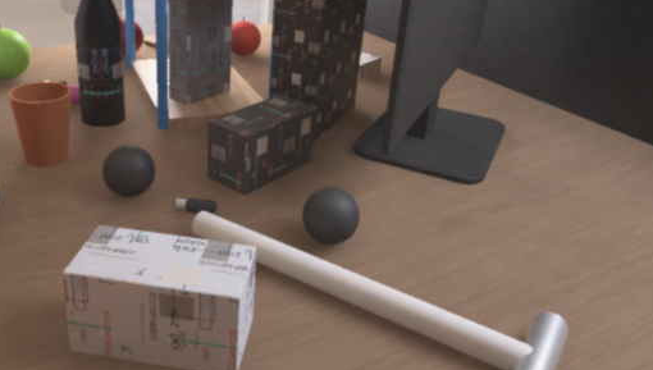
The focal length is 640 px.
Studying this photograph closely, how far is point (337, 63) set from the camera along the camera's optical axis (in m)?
0.862

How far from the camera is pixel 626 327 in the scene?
1.916 ft

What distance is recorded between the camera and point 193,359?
1.559ft

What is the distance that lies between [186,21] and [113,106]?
0.152 metres

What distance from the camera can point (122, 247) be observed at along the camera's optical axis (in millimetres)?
481

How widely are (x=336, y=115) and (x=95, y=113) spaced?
0.334 metres

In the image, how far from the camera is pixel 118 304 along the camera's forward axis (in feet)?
1.500

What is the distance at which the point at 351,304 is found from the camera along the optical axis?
0.570 m

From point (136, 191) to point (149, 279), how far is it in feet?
0.777

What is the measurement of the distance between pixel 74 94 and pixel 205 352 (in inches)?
21.85

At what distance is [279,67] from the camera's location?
2.679ft

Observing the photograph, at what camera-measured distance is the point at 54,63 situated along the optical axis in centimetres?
104.4

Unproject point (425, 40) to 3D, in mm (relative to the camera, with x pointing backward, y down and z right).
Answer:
(-673, -152, 104)

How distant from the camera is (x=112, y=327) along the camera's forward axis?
468 millimetres

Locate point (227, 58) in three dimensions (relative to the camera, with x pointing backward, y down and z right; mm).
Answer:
(-932, -189, -148)

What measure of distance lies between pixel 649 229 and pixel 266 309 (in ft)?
1.473

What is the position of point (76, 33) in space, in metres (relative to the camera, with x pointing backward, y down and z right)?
(-0.787, -0.194, -0.322)
